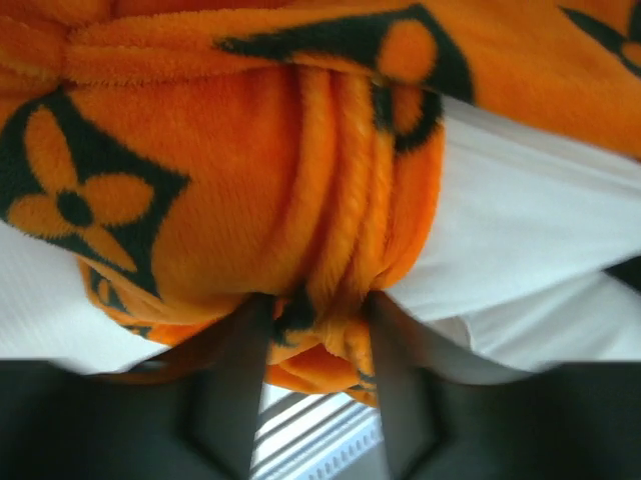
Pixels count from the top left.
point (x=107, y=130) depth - 4 inches
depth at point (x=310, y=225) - 5 inches
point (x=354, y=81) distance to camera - 4 inches
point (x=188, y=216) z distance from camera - 5 inches
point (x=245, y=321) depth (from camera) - 4 inches
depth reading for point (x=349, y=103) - 5 inches
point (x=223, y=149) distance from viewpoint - 5 inches
